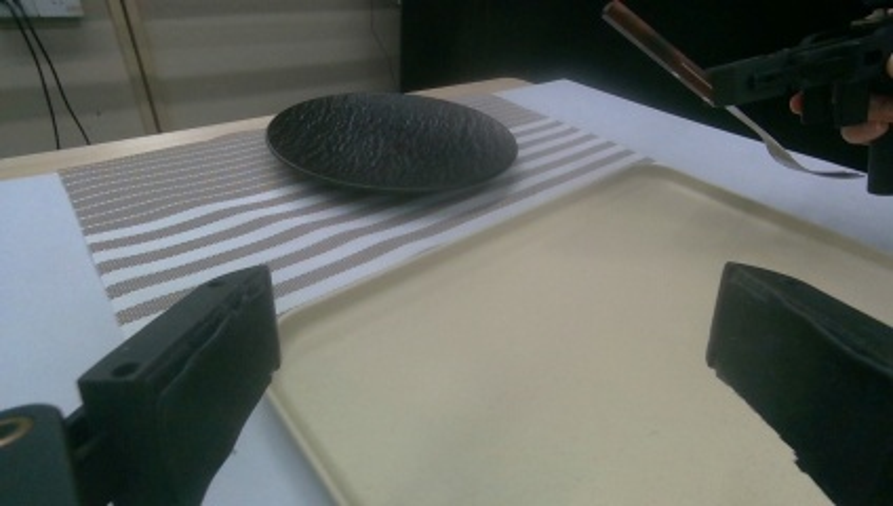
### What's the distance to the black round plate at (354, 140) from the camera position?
40.3 centimetres

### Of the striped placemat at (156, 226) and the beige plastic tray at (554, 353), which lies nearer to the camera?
The beige plastic tray

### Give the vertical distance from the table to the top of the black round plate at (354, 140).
2.2 centimetres

